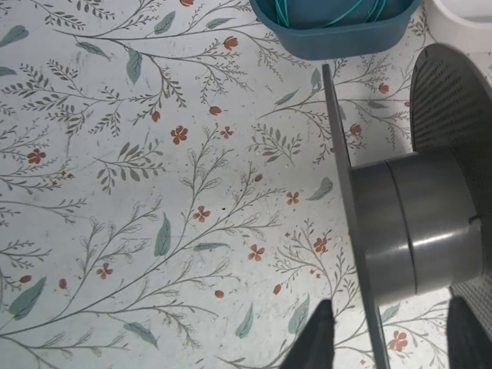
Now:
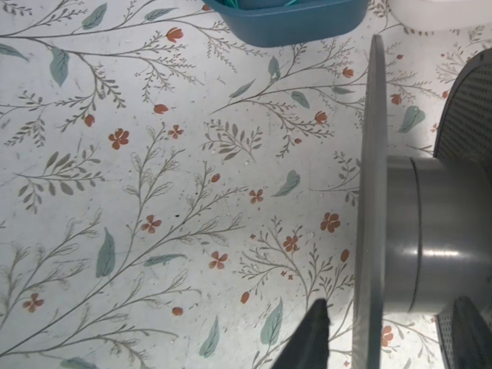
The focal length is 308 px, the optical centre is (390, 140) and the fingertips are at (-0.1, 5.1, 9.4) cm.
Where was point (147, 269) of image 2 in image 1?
[196, 253]
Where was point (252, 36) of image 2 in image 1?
[298, 50]
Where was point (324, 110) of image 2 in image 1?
[359, 123]
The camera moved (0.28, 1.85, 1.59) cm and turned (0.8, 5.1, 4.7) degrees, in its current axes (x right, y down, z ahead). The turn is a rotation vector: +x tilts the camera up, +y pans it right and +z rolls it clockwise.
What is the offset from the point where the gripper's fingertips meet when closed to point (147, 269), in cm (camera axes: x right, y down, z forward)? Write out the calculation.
Match in image 1: (196, 253)
Lens distortion: small
Without the rotation = (196, 253) rotated by (-0.8, -5.1, -4.7) degrees = (165, 283)
Shift in x = 165 - 147 = 18 px
Pixels from centre = 165 - 390 = -225 px
Depth = (focal length · move right - pixels from centre · move ahead) / shift = (308 · 0.28 - (-225) · 1.59) / 18 = (86.24 - (-357.75)) / 18 = 443.99 / 18 = 24.7 cm
Right of the camera ≈ -19.5 cm
Down from the camera ≈ 9.7 cm
From the fingertips = (right, down, depth) - fingertips = (-19.5, 9.7, 24.7) - (-0.1, 5.1, 9.4) = (-19.4, 4.6, 15.3) cm
Between the fingers? no
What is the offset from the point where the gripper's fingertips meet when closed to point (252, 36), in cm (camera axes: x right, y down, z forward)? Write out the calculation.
Match in image 1: (298, 50)
Lens distortion: small
Without the rotation = (298, 50) rotated by (-0.8, -5.1, -4.7) degrees = (260, 61)
Shift in y = 61 - 36 = 25 px
Pixels from centre = 61 - 140 = -79 px
Depth = (focal length · move down - pixels from centre · move ahead) / shift = (308 · 1.85 - (-79) · 1.59) / 25 = (569.8 - (-125.61)) / 25 = 695.41 / 25 = 27.8 cm
Right of the camera ≈ -12.5 cm
Down from the camera ≈ -8.8 cm
From the fingertips = (right, down, depth) - fingertips = (-12.5, -8.8, 27.8) - (-0.1, 5.1, 9.4) = (-12.4, -13.9, 18.4) cm
Between the fingers? no
